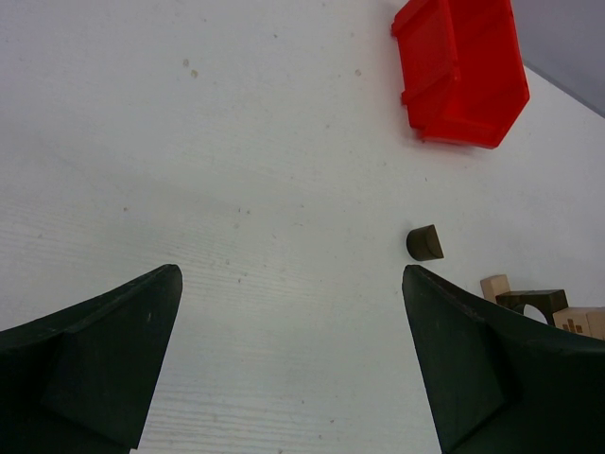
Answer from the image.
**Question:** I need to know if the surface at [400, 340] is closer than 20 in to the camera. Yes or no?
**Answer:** Yes

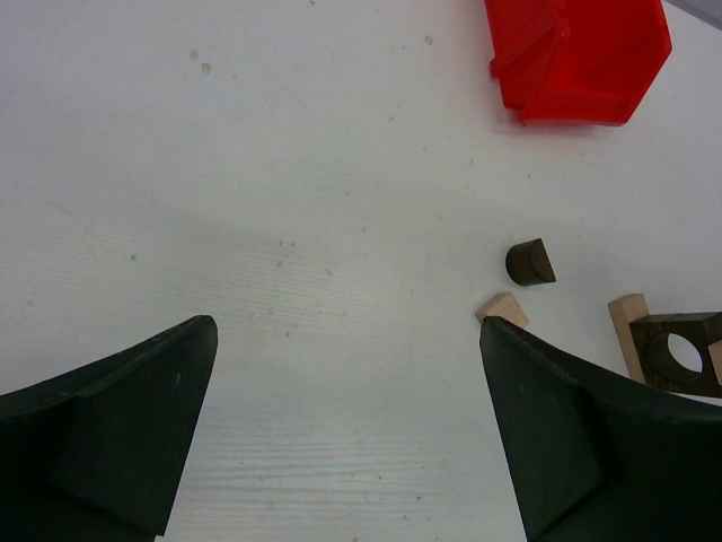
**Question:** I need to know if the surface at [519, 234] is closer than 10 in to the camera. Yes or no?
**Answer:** No

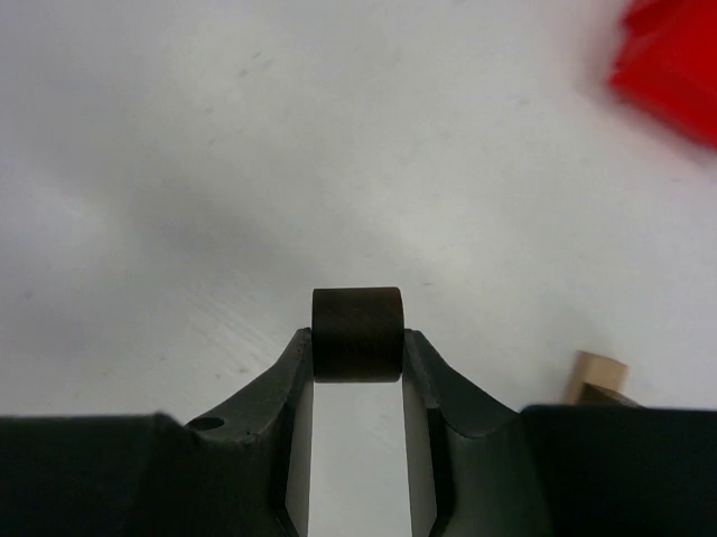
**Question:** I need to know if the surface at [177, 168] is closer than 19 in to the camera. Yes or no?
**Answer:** Yes

